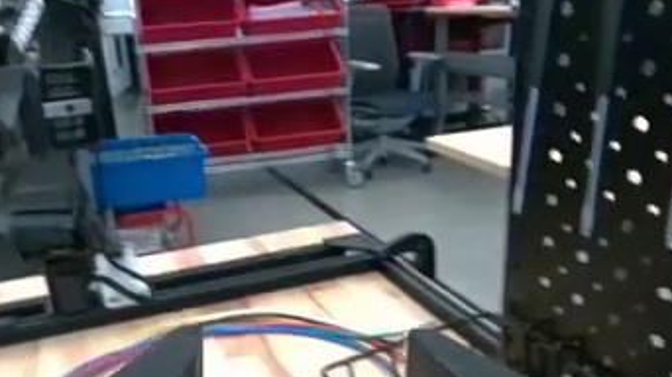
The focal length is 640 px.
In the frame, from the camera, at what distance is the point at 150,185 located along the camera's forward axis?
2.60m

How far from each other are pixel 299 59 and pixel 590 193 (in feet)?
11.54

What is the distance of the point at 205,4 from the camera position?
139.72 inches

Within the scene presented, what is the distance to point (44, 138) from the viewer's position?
38.4cm

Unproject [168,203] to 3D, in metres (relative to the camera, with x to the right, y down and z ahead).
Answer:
(-0.740, 0.064, 2.721)

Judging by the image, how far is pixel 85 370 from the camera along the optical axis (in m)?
0.57

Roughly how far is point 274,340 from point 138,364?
57.3cm

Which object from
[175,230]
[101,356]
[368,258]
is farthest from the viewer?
[175,230]

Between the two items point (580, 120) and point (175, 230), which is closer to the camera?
point (580, 120)

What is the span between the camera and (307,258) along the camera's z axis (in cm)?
80.9

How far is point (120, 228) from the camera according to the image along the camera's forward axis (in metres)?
2.67

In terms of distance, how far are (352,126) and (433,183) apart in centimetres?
62.2

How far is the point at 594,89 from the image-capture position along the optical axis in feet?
1.12

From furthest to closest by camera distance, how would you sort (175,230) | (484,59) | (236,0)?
(484,59), (236,0), (175,230)

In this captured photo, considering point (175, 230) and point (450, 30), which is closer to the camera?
point (175, 230)

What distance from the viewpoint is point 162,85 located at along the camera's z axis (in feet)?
11.65

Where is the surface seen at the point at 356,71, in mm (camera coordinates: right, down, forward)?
(107, -709, 4029)

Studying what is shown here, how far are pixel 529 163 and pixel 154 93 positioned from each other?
3.37 meters

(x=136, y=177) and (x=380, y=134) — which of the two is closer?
(x=136, y=177)

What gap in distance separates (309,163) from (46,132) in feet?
12.99

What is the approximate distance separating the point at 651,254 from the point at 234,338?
1.387 ft

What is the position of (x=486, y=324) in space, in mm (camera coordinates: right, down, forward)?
(143, 134, 634)

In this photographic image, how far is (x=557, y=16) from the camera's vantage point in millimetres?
355
